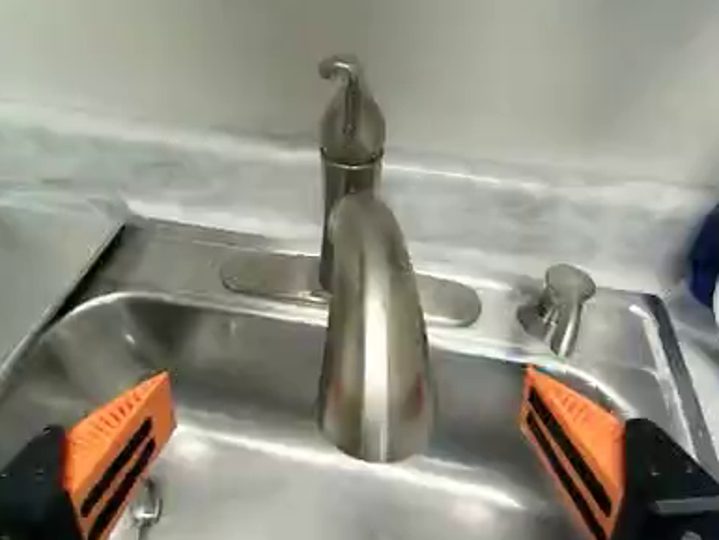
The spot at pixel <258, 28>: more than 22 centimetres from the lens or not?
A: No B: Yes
B
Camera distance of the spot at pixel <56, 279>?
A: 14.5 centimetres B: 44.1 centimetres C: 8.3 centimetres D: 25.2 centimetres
B
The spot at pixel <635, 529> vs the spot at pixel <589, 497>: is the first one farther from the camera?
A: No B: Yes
A
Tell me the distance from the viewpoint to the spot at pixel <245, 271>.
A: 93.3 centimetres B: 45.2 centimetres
B
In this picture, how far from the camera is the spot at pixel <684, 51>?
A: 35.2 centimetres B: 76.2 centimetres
A
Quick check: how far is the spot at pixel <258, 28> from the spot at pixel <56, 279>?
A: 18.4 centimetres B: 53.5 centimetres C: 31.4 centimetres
C
